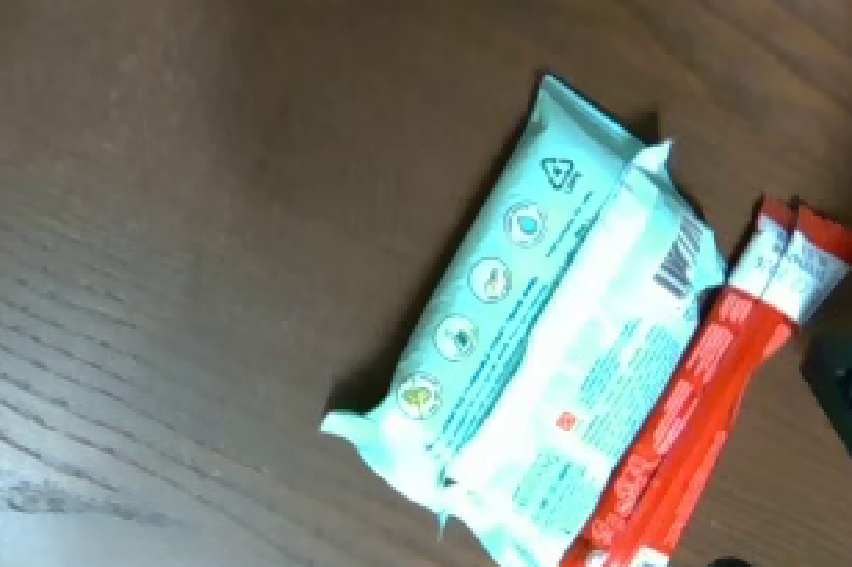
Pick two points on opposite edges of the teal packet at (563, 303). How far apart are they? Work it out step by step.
True span ≈ 12.7 cm
Edge pixels: (430, 510), (665, 145)
Span in the image = sqrt((665 - 430)^2 + (510 - 145)^2) = 434 px
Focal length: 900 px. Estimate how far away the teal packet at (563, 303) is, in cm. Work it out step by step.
Distance = focal length * true span / span in the image = 900 * 12.7 / 434 = 26.3 cm
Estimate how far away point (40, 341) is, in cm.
26.1
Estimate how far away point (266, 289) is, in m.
0.27
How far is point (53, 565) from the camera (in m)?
0.27
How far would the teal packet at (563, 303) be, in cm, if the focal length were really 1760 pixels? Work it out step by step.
Distance = focal length * true span / span in the image = 1760 * 12.7 / 434 = 51.5 cm
